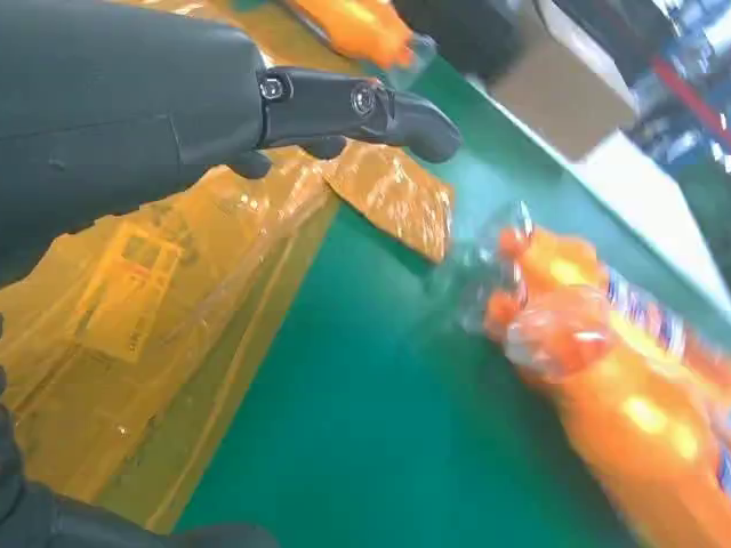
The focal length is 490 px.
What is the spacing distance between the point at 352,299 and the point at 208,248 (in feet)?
0.35

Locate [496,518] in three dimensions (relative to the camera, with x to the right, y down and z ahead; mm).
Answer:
(83, 155, 310)

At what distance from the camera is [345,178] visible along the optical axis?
416 mm

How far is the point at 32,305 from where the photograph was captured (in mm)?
212

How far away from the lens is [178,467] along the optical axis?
8.39 inches

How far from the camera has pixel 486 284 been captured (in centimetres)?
46.6

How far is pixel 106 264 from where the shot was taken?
245mm

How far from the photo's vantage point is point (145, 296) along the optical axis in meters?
0.25

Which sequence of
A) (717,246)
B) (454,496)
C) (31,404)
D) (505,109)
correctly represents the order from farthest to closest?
(717,246) → (505,109) → (454,496) → (31,404)

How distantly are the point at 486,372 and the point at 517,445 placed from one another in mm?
59

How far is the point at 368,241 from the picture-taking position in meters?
0.40

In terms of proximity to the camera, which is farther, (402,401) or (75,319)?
(402,401)

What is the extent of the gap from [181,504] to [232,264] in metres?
0.14

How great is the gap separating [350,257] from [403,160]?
162 mm

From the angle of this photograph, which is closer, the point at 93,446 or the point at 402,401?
the point at 93,446

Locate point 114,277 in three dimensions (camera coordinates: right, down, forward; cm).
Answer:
(-12.8, 0.2, 24.4)

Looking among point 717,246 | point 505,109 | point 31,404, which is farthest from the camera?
point 717,246

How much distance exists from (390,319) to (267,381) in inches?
4.69

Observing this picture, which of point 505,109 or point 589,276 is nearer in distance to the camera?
point 589,276

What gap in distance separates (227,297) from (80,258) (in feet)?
0.26

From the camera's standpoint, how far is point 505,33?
2.457 feet

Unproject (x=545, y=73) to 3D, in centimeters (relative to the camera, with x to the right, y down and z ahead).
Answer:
(27.9, -31.1, 76.7)

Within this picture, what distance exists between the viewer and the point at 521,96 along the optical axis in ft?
2.60
